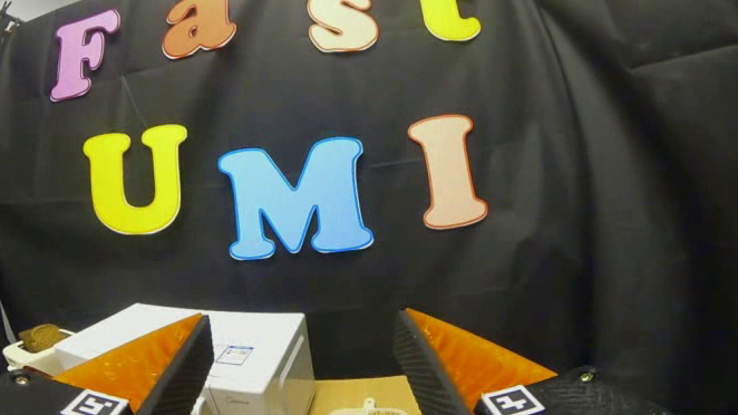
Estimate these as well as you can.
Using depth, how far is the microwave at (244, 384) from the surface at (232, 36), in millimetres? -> 908
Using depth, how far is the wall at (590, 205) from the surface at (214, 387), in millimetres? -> 860
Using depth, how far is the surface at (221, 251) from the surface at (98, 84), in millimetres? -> 665
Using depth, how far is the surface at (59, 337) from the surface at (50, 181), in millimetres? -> 513
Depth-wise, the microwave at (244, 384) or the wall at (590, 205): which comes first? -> microwave
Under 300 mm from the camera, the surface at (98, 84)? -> no
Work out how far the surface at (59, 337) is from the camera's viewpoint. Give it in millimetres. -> 605
